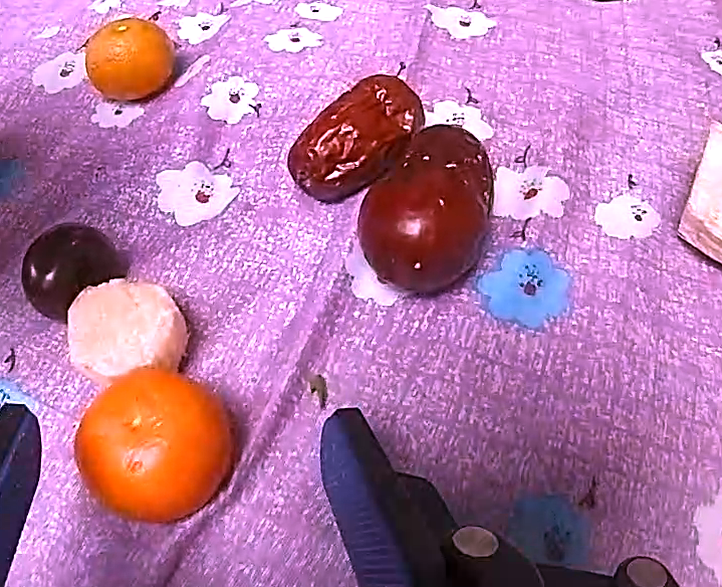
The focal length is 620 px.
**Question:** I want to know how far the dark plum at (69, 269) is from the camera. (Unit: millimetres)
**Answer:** 149

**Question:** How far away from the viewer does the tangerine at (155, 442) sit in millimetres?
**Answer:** 115

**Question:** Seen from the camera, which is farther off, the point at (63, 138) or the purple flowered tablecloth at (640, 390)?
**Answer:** point at (63, 138)

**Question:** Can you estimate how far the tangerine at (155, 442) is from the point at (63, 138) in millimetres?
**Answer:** 143

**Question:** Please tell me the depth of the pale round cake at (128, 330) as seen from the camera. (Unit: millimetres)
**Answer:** 139

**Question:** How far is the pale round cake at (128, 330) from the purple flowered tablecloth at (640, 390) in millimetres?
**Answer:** 128

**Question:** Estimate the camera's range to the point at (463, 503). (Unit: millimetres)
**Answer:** 131

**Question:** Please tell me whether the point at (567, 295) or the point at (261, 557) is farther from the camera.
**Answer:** point at (567, 295)

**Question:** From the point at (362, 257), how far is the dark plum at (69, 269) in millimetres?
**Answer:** 78

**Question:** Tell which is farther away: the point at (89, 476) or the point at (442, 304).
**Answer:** point at (442, 304)

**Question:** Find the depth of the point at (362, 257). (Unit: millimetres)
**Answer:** 167

